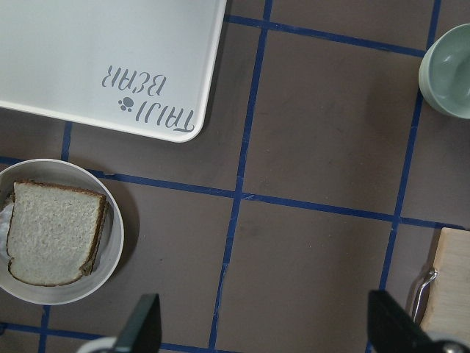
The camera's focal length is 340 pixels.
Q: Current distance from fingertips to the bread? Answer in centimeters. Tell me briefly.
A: Distance from the fingertips to the bread: 37.9 centimetres.
